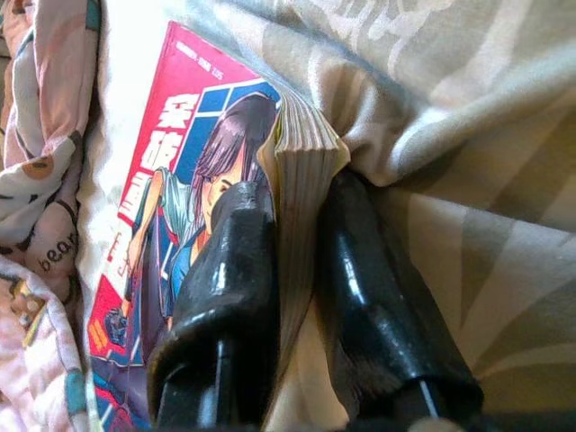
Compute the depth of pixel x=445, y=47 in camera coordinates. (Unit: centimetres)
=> 7.0 centimetres
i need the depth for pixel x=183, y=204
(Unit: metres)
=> 0.140 metres
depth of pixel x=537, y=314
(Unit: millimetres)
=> 68 millimetres
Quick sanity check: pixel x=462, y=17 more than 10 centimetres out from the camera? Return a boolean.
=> False
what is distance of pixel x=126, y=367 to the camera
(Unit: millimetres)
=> 168 millimetres
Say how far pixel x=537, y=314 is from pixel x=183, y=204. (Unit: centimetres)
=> 11.6 centimetres
